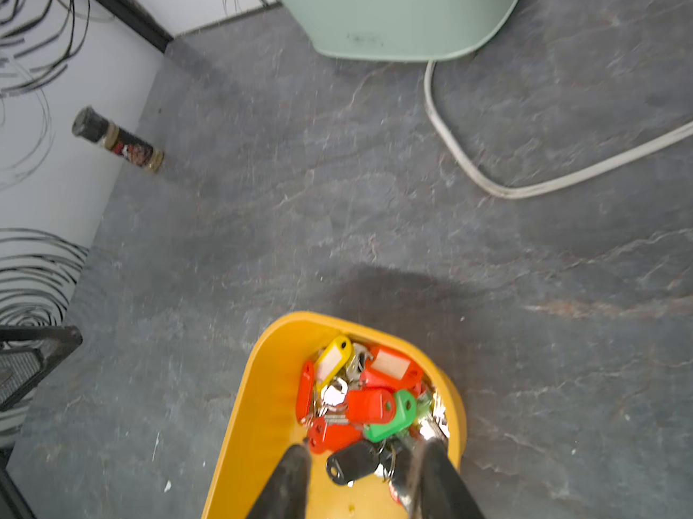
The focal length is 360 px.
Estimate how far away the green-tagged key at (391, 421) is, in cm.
24.6
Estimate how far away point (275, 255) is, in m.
0.38
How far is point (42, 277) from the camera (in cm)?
60.5
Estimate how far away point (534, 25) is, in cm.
30.2
